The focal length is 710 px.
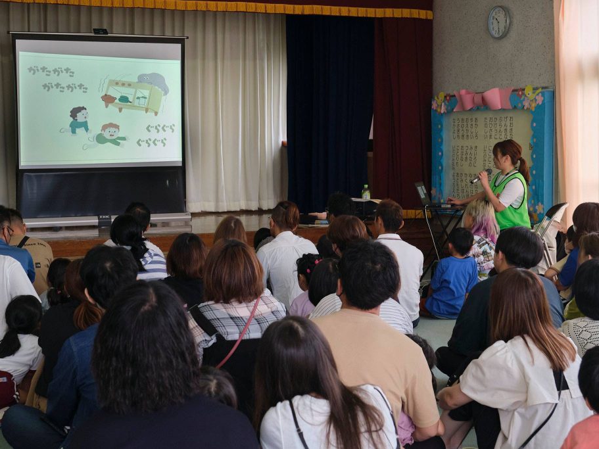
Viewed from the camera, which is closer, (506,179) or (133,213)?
(133,213)

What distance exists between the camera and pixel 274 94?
8185 mm

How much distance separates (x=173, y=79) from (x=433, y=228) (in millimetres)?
3021

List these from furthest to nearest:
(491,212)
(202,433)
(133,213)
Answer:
(491,212), (133,213), (202,433)

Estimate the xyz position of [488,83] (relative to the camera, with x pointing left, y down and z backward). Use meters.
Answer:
(-1.71, -1.27, -6.39)

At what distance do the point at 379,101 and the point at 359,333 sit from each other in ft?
18.2

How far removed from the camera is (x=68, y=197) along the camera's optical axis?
686cm

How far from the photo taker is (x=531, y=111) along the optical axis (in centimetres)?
590

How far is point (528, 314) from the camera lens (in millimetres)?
2048

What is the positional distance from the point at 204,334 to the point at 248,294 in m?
0.20

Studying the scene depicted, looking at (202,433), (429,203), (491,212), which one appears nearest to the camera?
(202,433)

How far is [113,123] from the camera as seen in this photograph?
22.9 ft

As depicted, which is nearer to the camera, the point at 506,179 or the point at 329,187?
the point at 506,179

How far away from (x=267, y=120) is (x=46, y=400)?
6024 mm

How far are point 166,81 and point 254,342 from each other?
5.31 m

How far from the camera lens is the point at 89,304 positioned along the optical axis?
2.16m

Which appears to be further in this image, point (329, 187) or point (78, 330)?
point (329, 187)

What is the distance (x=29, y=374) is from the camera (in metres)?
3.12

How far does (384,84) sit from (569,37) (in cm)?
208

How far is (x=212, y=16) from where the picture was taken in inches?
307

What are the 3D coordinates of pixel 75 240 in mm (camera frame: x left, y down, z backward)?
(1896, 139, -5973)

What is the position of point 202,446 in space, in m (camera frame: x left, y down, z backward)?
(0.17, 0.39, -1.25)

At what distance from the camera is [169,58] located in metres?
7.06
